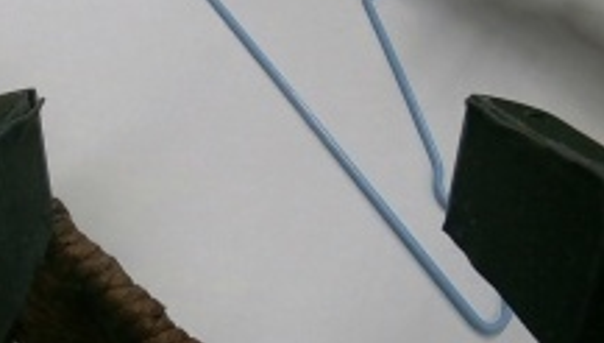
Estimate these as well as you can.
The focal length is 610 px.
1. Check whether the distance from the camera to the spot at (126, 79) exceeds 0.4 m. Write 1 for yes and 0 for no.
0
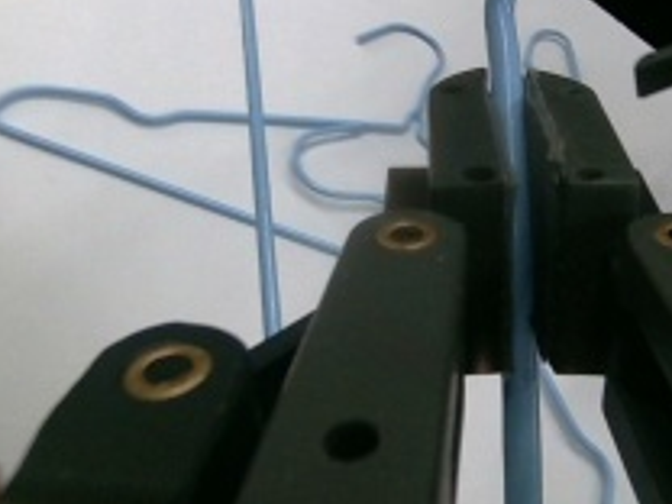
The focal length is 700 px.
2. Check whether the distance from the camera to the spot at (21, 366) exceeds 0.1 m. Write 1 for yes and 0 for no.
1
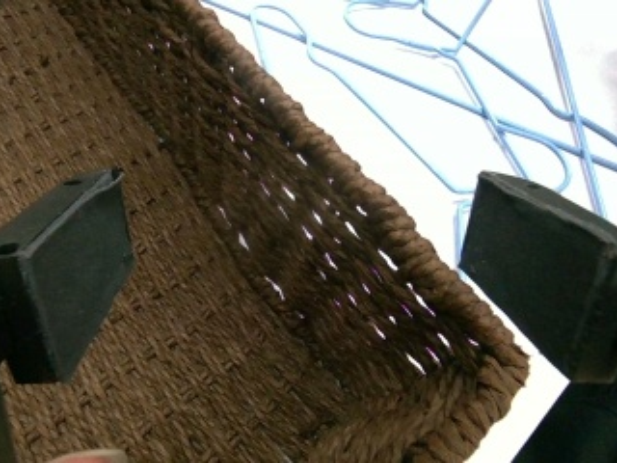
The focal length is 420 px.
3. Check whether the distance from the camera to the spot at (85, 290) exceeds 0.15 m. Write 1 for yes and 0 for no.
0
